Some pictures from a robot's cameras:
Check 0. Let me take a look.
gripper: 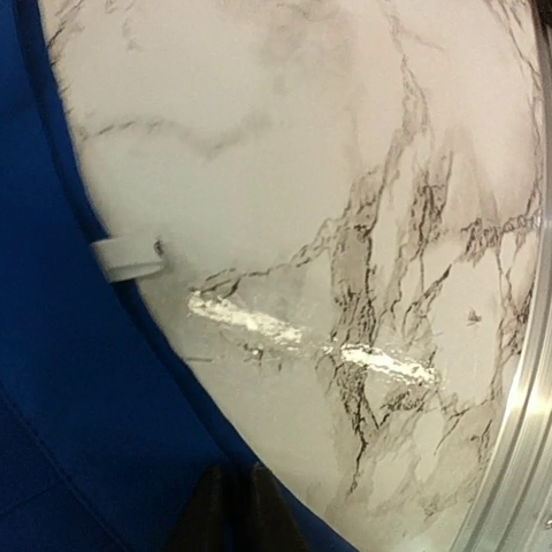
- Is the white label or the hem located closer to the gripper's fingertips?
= hem
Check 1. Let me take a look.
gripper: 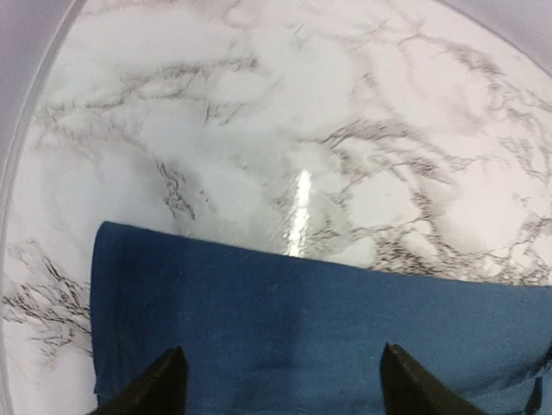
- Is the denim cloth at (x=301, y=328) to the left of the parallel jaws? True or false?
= false
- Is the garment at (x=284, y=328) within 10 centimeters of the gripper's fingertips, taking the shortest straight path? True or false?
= true
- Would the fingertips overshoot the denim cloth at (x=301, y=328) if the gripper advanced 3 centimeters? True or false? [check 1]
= false
